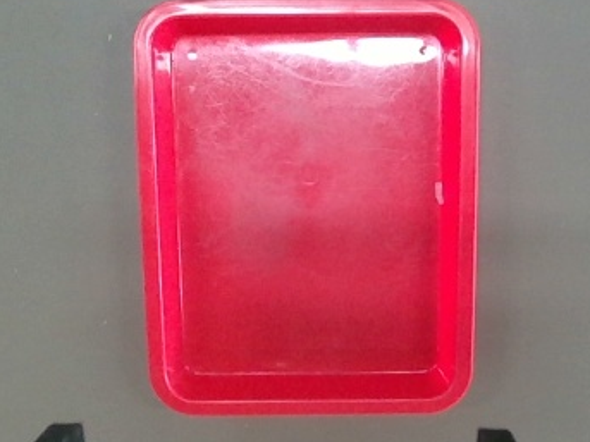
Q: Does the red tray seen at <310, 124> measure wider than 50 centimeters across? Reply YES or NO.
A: NO.
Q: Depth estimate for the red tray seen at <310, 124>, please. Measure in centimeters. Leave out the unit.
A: 54.5
